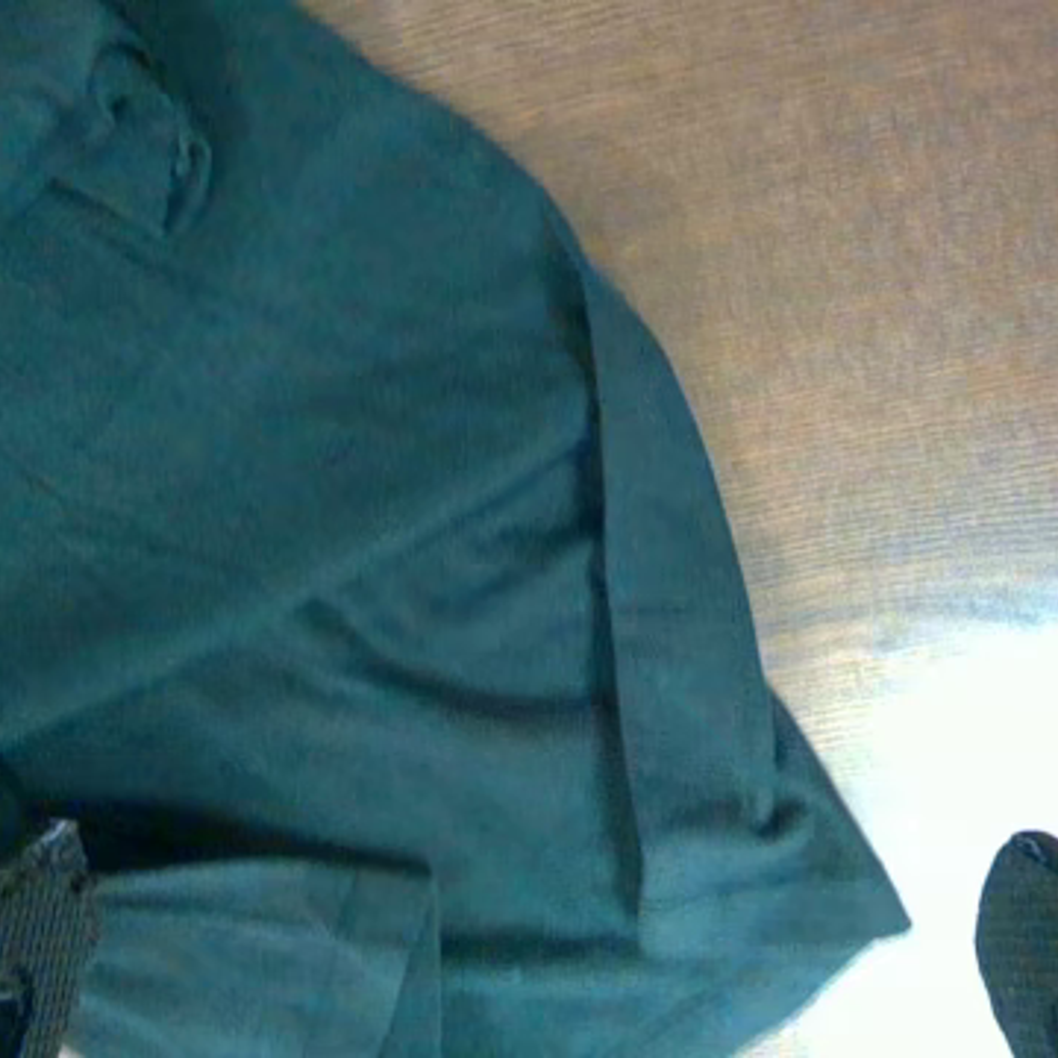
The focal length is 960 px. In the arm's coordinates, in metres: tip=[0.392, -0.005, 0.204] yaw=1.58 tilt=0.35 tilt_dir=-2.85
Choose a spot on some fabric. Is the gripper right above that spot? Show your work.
Fabric: pixel (163, 524)
Going straight down, the gripper lands at: (606, 575)
Gap right in the image ≈ -0.150 m
Gap up in the image ≈ 0.013 m
Image right, in the arm's axes = (cos(yaw), sin(yaw)) = (cos(1.58), sin(1.58)) = (-0.009, 1.000)
Image up, in the arm's axes = (-sin(yaw), cos(yaw)) = (-1.000, -0.009)
Move = gap right × image right + gap up × image up = -0.150 × (-0.009, 1.000) + 0.013 × (-1.000, -0.009) = (-0.012, -0.150) m
Goal = tip + move = (0.392, -0.005) + (-0.012, -0.150) = (0.380, -0.155) m
Length of the move = √((-0.012)² + (-0.150)²) = 0.150 m
Lined up (within 0.02 m)? 0.150 ≥ 0.02, so no
